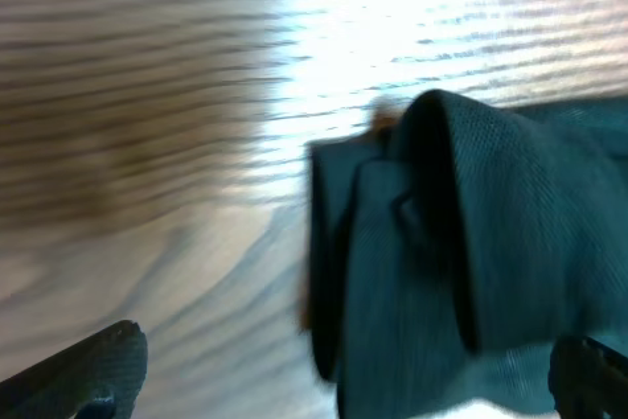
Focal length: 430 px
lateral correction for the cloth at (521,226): right
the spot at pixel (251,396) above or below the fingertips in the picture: below
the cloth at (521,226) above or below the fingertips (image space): above
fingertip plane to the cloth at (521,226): 3.8 cm
